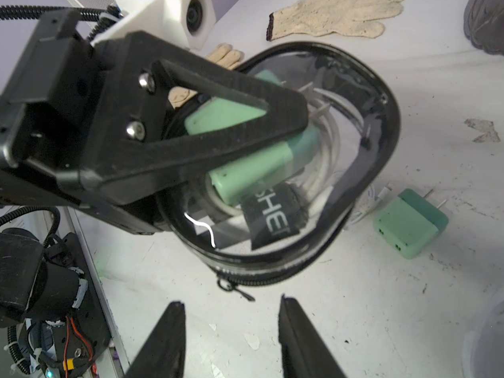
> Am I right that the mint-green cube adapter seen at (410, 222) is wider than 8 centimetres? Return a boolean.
False
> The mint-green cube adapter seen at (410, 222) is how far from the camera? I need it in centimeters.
Roughly 23.8 centimetres
